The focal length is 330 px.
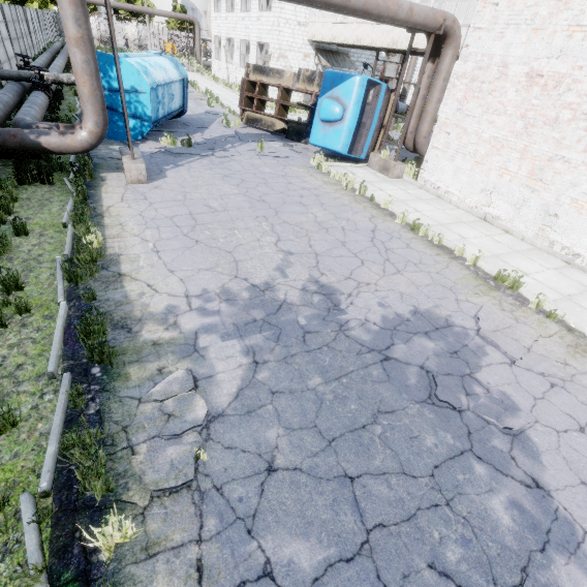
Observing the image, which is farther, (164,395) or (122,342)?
(122,342)

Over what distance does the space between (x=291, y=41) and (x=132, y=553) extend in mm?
31887

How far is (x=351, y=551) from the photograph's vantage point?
3085mm

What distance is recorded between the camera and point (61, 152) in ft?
29.5

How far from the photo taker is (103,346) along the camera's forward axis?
4529 millimetres

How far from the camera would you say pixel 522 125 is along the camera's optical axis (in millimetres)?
10099

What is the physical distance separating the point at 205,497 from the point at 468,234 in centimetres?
1006

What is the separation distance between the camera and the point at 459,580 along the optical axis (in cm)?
300

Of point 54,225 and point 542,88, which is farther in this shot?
point 542,88

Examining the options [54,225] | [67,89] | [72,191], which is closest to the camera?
[54,225]

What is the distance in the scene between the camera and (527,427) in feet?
14.9

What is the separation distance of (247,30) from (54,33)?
4571 centimetres

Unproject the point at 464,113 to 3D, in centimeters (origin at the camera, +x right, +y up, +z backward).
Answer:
(588, 617, -1167)

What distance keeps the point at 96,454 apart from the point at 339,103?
14.3m

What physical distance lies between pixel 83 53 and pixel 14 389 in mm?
8108

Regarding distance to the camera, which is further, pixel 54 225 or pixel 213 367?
pixel 54 225

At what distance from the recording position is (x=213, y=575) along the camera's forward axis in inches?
111

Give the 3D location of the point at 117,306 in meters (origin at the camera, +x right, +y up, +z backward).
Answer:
(-2.94, -0.23, -5.52)

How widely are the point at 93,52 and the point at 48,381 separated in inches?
323

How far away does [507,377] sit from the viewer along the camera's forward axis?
530 cm

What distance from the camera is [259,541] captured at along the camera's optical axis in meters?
3.06

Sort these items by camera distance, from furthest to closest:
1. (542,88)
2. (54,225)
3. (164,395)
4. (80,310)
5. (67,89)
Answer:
(67,89)
(542,88)
(54,225)
(80,310)
(164,395)

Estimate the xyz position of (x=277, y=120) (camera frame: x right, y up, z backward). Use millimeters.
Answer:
(-844, 9098, -17924)
